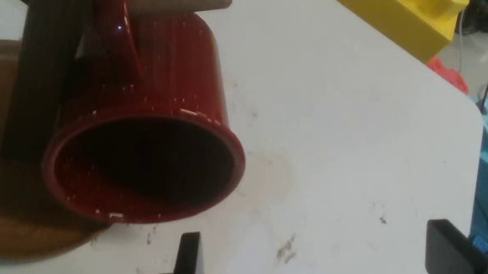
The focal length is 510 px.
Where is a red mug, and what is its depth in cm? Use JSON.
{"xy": [144, 149], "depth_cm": 32.1}
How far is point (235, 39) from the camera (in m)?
0.46
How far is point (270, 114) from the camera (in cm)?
43.2
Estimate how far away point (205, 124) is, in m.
0.23
